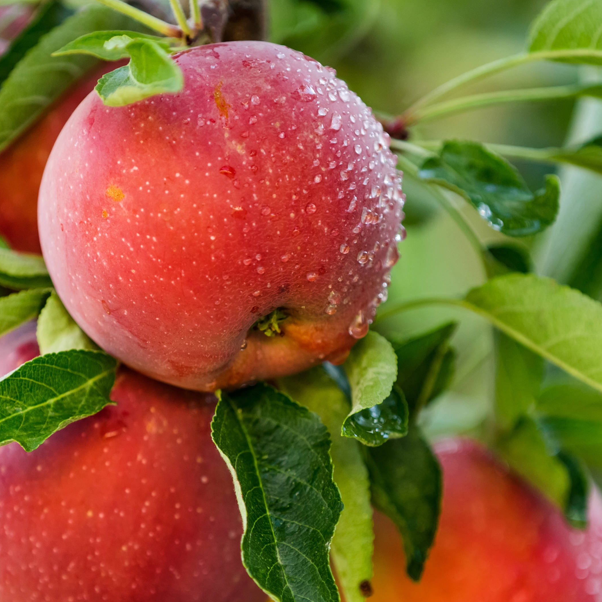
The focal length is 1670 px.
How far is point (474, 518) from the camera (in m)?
0.393
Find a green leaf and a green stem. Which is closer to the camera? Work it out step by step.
Green leaf: at (283, 505), depth ≈ 30.8 cm
Green stem: at (497, 101), depth ≈ 37.3 cm
Compare the depths: 30.8 < 37.3
Closer: green leaf
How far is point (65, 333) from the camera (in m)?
0.334
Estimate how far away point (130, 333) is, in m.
0.313
